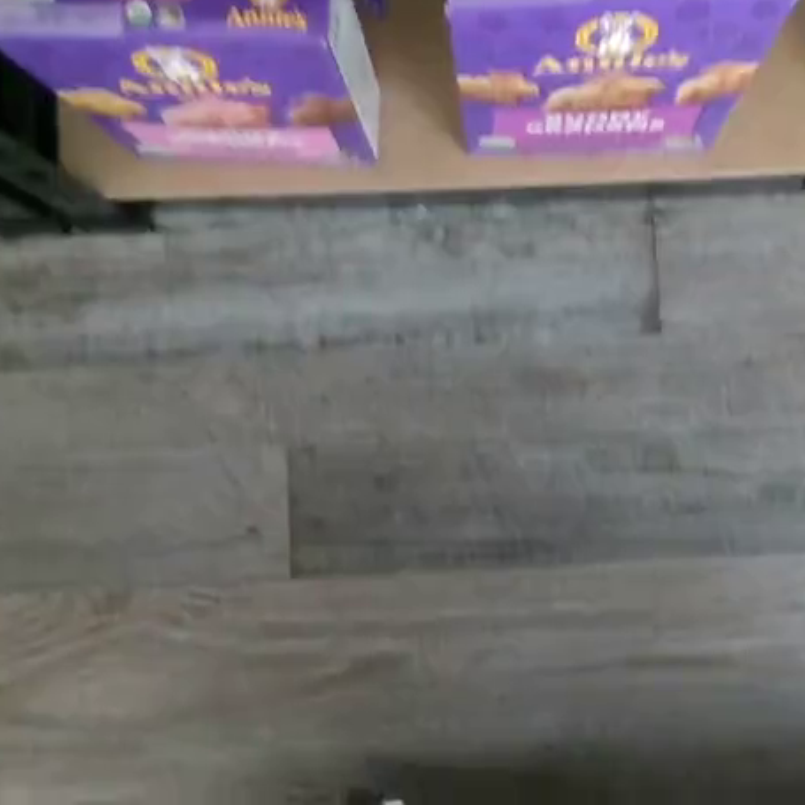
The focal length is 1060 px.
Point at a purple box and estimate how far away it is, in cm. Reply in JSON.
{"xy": [584, 52], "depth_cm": 46.2}
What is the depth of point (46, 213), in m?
0.654
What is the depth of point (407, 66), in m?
0.621
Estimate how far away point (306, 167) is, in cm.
61.5
